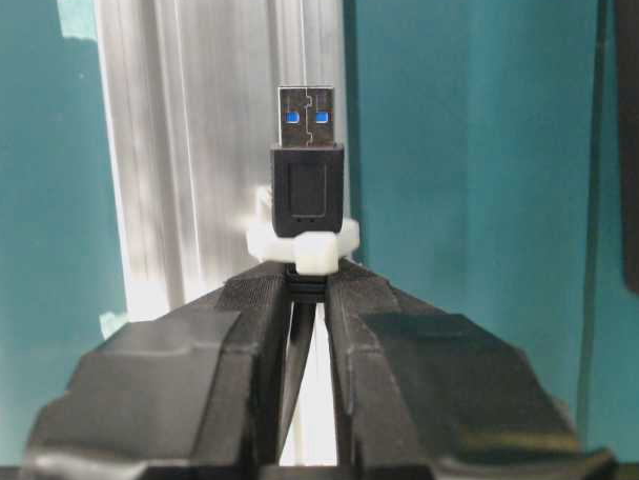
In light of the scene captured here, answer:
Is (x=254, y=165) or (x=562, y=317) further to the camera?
(x=562, y=317)

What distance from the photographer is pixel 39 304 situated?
0.196 metres

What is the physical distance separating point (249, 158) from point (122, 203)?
0.114 feet

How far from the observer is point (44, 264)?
19.4cm

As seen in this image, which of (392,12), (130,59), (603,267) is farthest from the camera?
(603,267)

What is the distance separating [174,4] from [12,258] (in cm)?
8.4

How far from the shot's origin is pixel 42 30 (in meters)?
0.181

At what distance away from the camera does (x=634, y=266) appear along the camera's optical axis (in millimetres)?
222

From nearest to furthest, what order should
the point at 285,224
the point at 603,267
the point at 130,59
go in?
the point at 285,224 → the point at 130,59 → the point at 603,267

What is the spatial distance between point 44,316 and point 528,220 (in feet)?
0.492

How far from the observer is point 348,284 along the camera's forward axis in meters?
0.130

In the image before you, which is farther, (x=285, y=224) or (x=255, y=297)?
(x=285, y=224)

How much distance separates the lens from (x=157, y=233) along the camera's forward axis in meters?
0.178

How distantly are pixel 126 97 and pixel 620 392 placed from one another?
7.42 inches

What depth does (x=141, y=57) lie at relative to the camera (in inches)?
6.69

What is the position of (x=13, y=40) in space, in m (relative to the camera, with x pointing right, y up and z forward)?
(-0.081, 0.053, 0.180)

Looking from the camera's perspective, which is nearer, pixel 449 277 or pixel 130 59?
pixel 130 59

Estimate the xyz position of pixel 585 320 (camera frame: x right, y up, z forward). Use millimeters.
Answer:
(89, -27, 229)

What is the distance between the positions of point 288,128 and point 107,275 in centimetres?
8.2

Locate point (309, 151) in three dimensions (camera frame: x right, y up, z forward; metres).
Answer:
(-0.002, 0.018, 0.142)

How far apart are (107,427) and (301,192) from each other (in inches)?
3.37

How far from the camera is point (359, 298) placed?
0.118 metres

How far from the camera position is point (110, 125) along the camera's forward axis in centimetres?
17.5
